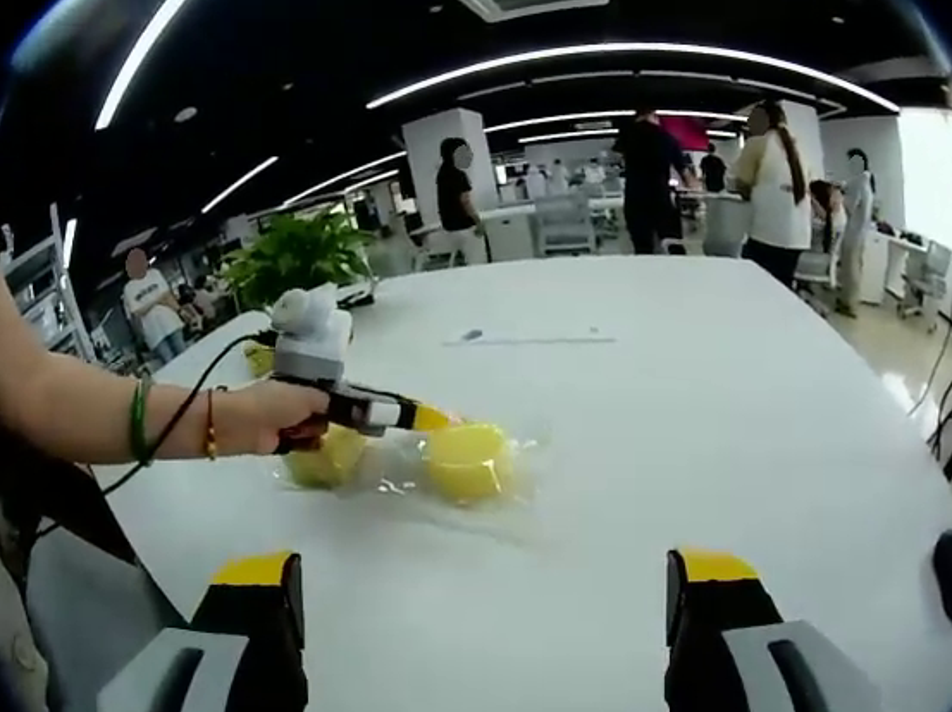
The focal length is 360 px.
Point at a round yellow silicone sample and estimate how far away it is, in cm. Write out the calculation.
Position in the image: (469, 463)
Endpoints: (429, 470), (508, 454)
Size in pixels = sqrt((508 - 429)^2 + (470 - 454)^2) = 81 px
Real size: about 7.0 cm
Distance = focal length * real size / size in pixels = 360 * 7.0 / 81 = 31.1 cm
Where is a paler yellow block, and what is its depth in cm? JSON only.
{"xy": [331, 465], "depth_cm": 35.9}
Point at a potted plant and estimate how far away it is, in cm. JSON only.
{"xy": [303, 253], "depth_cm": 69.8}
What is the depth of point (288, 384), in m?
0.28
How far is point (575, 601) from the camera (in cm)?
21.5
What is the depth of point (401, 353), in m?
0.64
